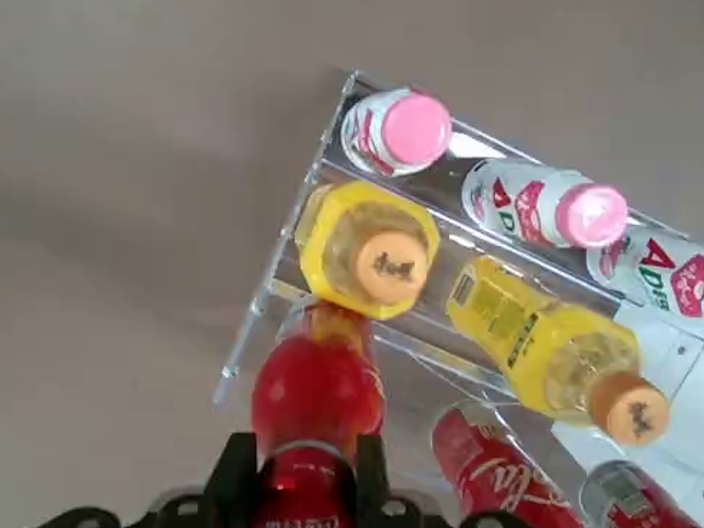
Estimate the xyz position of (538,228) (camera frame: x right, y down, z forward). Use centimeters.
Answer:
(12.6, -2.4, 37.9)

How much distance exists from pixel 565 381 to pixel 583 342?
0.83 inches

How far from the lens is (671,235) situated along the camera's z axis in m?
0.467

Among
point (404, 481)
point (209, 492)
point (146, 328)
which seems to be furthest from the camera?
point (404, 481)

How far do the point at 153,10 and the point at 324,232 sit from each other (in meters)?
0.353

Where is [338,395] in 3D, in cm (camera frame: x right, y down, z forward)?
(-0.4, 4.2, 17.7)

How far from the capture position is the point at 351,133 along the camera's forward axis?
1.368 ft

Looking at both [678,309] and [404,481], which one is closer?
[678,309]

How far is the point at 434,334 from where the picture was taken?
0.549 metres

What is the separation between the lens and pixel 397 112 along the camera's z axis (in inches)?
12.45

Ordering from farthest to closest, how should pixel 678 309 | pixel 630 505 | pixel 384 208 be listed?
pixel 678 309
pixel 630 505
pixel 384 208

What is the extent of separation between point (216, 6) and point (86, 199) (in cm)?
20.9

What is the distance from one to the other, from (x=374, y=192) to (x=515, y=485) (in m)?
0.160

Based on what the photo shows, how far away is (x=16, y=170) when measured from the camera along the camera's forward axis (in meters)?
0.496

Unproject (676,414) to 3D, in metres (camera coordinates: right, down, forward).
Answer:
(0.256, 0.119, 0.439)

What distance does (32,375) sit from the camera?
0.534 metres

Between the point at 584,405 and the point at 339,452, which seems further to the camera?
the point at 584,405

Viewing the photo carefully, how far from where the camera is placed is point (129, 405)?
54.8cm

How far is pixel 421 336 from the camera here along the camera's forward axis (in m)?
0.547

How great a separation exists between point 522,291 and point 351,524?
9.35 inches

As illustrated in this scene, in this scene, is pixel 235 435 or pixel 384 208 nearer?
pixel 235 435

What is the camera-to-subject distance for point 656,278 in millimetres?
446

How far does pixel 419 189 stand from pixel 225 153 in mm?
182
